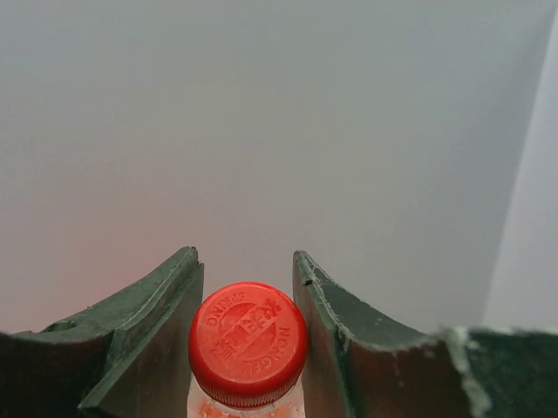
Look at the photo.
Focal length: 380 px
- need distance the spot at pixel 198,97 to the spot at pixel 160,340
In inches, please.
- About 23.0 inches apart.
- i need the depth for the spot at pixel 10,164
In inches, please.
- I'd say 21.7 inches.
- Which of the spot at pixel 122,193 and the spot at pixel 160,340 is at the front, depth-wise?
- Should be the spot at pixel 160,340.
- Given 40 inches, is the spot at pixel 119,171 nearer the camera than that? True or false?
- True.
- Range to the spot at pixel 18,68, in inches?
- 20.7 inches.
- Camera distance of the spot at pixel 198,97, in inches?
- Roughly 24.3 inches.
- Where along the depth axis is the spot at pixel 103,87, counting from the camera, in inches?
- Around 22.4 inches.
